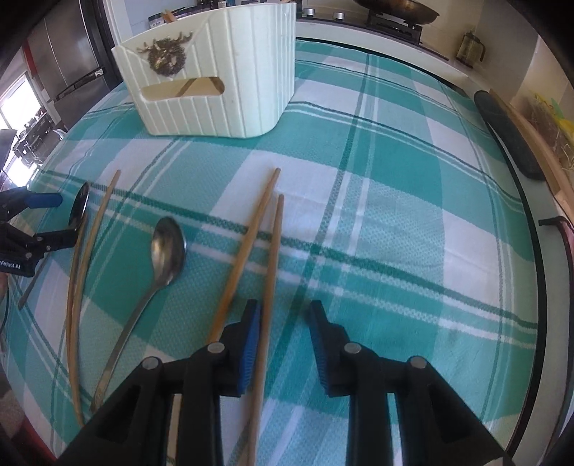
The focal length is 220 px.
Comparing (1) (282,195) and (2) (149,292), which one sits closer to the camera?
(2) (149,292)

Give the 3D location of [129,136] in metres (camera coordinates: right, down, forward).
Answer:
(-0.197, -0.143, 0.204)

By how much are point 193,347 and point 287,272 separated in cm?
7.4

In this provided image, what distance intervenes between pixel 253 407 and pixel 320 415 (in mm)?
39

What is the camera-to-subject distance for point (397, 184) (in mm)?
162

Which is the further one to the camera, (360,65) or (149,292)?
(360,65)

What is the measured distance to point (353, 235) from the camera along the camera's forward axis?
0.143 meters

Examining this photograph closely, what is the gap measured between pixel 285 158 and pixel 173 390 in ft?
0.569

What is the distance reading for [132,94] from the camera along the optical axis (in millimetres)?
139

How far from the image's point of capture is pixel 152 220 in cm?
14.9

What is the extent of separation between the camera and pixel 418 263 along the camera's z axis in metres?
0.135

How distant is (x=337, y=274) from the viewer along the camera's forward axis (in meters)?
0.132

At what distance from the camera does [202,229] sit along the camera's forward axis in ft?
0.478

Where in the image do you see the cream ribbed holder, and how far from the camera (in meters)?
(221, 89), 0.139 meters

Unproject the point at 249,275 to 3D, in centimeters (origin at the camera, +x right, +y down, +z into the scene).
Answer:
(-2.0, 1.7, 13.3)

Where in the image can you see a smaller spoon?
[169,246]

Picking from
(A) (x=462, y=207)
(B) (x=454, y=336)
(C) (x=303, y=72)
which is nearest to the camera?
(B) (x=454, y=336)

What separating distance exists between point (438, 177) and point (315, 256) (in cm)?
15.4

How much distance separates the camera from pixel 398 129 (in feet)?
0.647

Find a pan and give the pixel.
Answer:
(394,10)
